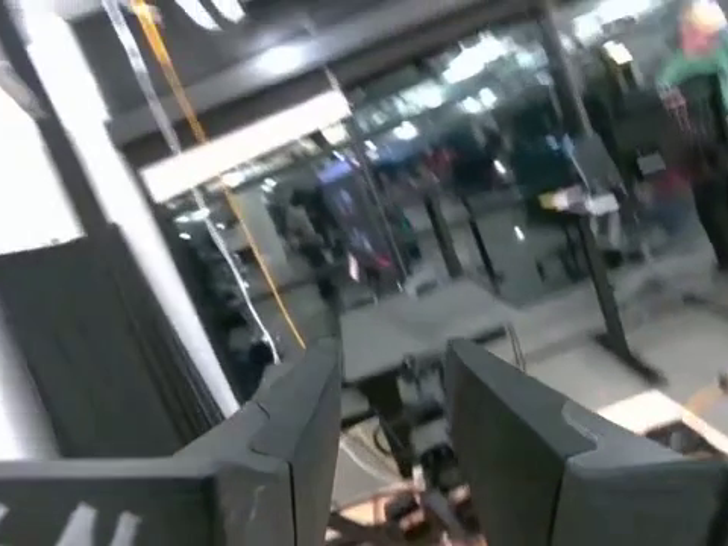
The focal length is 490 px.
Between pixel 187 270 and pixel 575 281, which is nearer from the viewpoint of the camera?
pixel 187 270

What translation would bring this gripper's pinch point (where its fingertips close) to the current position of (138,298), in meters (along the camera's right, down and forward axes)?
(-0.337, 0.018, 0.599)

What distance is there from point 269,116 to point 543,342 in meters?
2.71

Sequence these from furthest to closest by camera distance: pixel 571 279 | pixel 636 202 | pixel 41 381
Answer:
1. pixel 571 279
2. pixel 41 381
3. pixel 636 202

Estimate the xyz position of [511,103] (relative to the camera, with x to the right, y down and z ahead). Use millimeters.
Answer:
(1182, -1354, 3949)

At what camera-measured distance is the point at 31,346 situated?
9.140 feet

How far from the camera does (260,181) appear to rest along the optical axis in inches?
157.82

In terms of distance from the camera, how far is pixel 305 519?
0.07 meters

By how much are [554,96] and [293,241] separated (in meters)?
2.38

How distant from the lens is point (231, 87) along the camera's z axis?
380.6 cm

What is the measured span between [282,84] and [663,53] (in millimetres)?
2771

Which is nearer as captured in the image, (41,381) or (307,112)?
(41,381)

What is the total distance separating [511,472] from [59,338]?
3.36 metres

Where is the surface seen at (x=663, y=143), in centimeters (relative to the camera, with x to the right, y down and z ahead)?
(138.5, -60.0, 228.7)

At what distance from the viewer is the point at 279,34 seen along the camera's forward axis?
12.146 ft

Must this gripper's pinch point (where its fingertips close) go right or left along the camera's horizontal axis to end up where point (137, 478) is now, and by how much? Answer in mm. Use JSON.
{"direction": "left", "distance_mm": 24}

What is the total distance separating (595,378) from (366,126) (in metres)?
2.54

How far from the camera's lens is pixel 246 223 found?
13.250 feet

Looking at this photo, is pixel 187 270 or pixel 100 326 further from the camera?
pixel 187 270

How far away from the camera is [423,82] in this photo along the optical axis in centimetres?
395.5

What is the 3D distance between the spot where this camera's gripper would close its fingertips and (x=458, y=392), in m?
0.02

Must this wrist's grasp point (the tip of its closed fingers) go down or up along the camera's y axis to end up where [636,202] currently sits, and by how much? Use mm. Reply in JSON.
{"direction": "up", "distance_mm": 361}

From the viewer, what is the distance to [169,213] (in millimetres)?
3963

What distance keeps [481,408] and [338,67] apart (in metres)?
4.13

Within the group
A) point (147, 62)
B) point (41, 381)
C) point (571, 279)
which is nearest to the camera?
point (41, 381)

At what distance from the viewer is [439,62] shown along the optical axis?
3914mm

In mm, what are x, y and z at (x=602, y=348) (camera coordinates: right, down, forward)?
(1442, 454, 2989)
